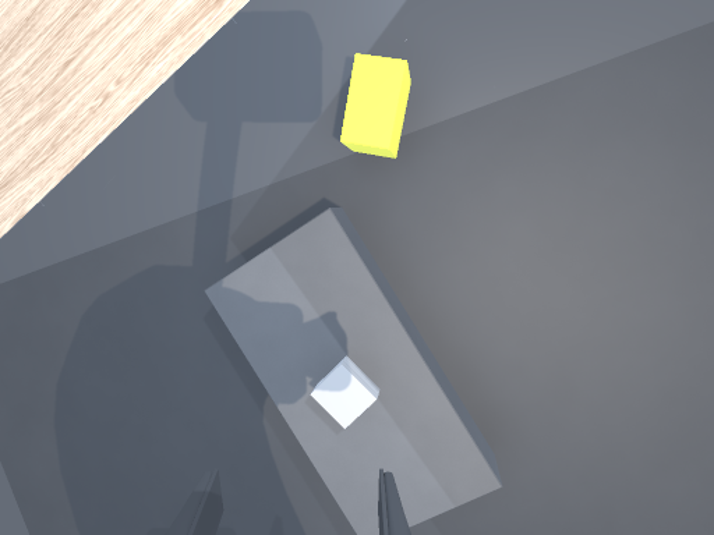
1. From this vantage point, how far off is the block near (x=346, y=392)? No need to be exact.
Depth: 10 in.
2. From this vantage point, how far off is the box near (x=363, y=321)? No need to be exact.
Depth: 11 in.
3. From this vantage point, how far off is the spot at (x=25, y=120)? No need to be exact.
Depth: 55 in.
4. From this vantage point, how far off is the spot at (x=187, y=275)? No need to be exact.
Depth: 13 in.
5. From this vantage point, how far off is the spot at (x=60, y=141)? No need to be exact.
Depth: 55 in.
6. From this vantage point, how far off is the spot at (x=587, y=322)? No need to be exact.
Depth: 11 in.
